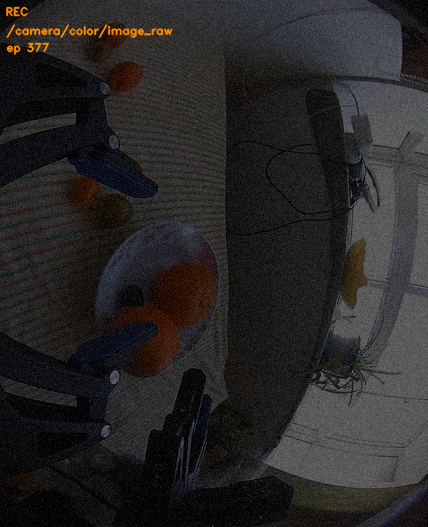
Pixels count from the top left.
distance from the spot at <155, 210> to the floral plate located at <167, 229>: 3.7 cm
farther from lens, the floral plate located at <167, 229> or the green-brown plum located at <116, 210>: the floral plate
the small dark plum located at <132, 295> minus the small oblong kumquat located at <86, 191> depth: 5.2 cm
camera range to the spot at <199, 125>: 24.4 cm
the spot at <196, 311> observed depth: 21.0 cm
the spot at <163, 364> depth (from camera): 15.3 cm
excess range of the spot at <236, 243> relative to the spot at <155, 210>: 33.6 cm
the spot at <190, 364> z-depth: 31.7 cm
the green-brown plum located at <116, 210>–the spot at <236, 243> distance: 42.5 cm
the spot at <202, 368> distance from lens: 34.6 cm
